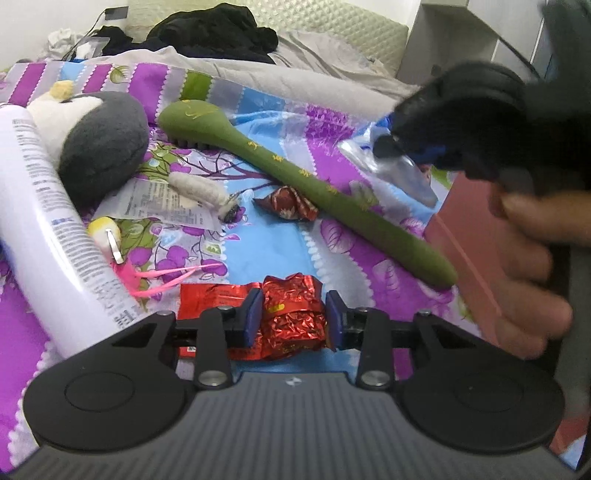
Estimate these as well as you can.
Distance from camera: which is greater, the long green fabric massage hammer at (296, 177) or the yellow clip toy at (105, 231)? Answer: The long green fabric massage hammer.
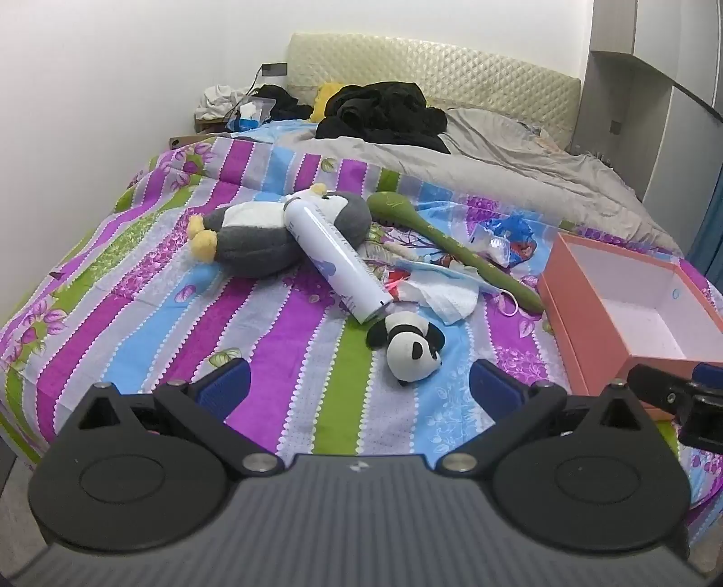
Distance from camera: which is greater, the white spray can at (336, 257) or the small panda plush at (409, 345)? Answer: The white spray can.
